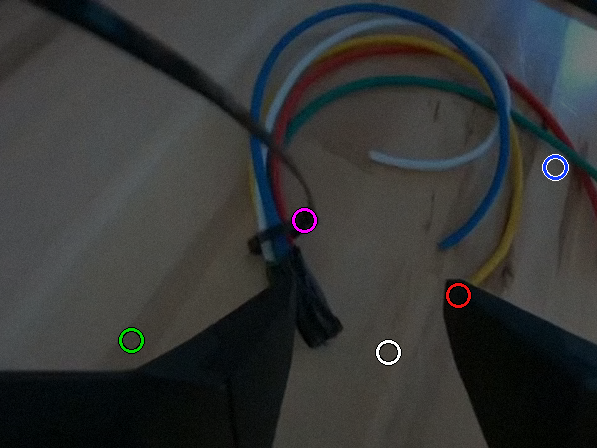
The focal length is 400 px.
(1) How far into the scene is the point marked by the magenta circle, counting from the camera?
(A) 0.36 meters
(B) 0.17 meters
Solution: (B) 0.17 meters
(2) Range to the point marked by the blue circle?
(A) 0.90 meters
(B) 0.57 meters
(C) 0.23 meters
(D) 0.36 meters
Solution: (C) 0.23 meters
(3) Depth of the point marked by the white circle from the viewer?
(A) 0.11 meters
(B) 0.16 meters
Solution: (B) 0.16 meters
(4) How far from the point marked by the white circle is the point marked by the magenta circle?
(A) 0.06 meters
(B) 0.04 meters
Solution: (A) 0.06 meters
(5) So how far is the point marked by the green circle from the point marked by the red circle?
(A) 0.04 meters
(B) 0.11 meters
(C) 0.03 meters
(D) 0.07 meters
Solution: (B) 0.11 meters
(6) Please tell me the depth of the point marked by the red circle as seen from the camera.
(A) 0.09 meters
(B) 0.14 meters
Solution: (A) 0.09 meters
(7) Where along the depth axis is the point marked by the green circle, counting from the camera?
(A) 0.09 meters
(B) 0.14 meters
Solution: (B) 0.14 meters
